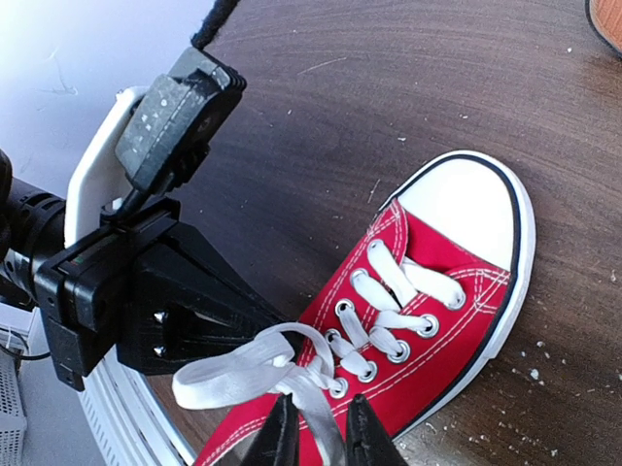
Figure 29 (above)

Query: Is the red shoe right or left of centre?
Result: Right.
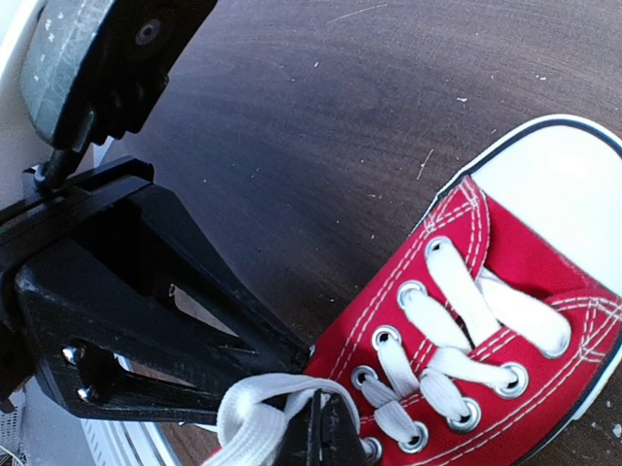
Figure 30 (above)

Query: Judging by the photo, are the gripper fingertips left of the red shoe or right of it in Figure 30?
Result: Left.
